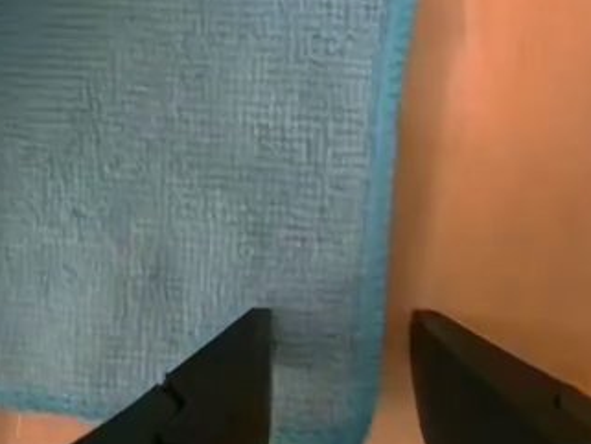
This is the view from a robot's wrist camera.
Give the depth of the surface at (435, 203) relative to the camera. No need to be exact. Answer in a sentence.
Relative to the camera, the surface at (435, 203) sits at a depth of 11 cm.
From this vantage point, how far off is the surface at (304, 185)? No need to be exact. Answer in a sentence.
By my estimate, the surface at (304, 185) is 11 cm from the camera.
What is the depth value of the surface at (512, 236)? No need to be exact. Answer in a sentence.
The photo places the surface at (512, 236) at a depth of 11 cm.
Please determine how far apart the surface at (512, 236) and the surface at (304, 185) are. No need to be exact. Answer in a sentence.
Going straight from the surface at (512, 236) to the surface at (304, 185) covers 4 cm.
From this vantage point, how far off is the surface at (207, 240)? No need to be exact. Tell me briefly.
The camera depth at the surface at (207, 240) is 11 cm.
